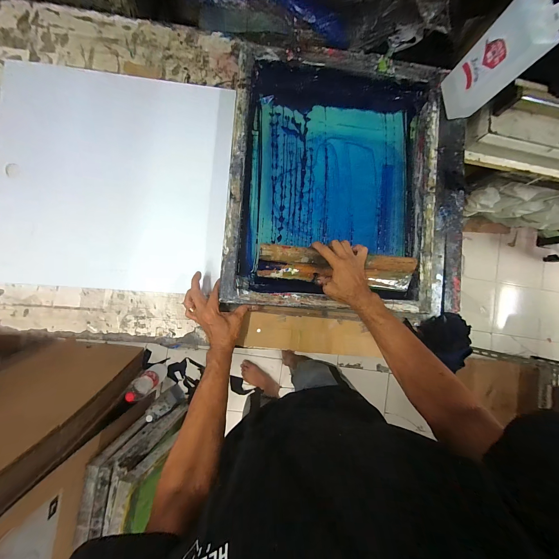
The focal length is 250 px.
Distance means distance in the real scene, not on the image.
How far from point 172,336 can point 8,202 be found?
0.43 m

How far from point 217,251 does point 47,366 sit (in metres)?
1.15

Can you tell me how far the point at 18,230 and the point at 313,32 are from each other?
2.990ft

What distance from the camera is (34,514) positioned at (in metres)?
0.62

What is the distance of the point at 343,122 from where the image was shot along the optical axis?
0.58 metres

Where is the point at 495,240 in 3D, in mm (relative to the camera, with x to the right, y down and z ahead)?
(1186, -216, 1363)

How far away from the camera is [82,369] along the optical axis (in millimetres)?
1191

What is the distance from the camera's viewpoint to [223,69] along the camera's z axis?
561mm

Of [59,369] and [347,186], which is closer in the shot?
[347,186]

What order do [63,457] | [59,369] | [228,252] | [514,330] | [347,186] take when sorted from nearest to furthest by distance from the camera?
[228,252], [347,186], [63,457], [59,369], [514,330]

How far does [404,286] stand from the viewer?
549 mm

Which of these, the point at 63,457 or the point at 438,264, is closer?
the point at 438,264

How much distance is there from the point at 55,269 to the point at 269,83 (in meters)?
0.61

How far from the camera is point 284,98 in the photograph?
0.56 m

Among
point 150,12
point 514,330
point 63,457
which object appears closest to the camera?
point 63,457

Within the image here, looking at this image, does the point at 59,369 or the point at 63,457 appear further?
the point at 59,369

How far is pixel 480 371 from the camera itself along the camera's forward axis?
1348 mm

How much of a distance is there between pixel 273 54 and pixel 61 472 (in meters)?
1.20

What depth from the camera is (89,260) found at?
20.92 inches

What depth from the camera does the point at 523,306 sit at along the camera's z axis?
1.65 m

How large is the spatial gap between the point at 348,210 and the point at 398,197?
123 millimetres

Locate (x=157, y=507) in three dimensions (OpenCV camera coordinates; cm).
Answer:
(-15.5, 29.0, 31.7)

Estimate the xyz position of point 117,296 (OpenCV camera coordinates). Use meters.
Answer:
(-0.344, 0.037, 0.528)
